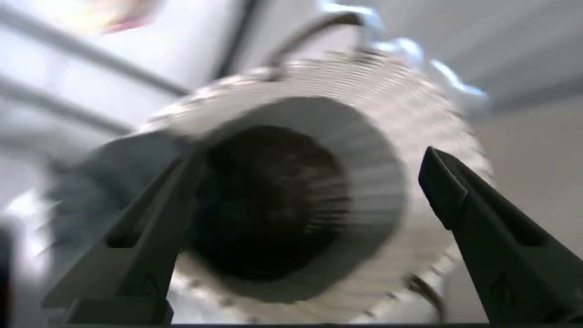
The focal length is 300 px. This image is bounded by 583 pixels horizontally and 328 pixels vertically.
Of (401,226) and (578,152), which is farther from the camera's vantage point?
(578,152)

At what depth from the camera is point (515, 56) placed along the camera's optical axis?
95.6 centimetres

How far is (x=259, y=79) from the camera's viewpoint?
324 mm

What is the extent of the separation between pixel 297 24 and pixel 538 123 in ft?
2.585

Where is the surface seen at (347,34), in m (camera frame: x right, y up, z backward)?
(0.195, 0.429, -0.969)

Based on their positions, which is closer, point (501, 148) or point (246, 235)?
point (246, 235)

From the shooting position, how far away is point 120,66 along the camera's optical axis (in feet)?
2.208

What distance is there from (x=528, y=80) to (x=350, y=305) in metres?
1.144

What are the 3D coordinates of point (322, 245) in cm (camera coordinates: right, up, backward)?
(7.5, -18.2, -65.6)

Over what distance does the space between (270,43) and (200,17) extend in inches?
7.68

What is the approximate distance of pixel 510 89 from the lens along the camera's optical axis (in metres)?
1.101

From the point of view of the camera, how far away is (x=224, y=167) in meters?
0.703

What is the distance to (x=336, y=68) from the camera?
39.6 cm

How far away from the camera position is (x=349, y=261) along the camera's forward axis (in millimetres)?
514

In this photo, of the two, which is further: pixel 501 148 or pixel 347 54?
pixel 501 148

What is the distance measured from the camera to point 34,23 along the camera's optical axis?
622mm

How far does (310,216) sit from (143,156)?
1.775 ft

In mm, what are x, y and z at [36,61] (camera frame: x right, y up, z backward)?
(-527, 215, -611)

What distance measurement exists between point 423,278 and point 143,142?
34.6 cm

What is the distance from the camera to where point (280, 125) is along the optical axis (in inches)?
24.46

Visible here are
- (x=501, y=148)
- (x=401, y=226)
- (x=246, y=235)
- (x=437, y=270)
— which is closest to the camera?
(x=437, y=270)

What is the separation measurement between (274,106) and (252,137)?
0.554 feet

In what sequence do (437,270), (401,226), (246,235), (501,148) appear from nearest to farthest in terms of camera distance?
(437,270) < (401,226) < (246,235) < (501,148)
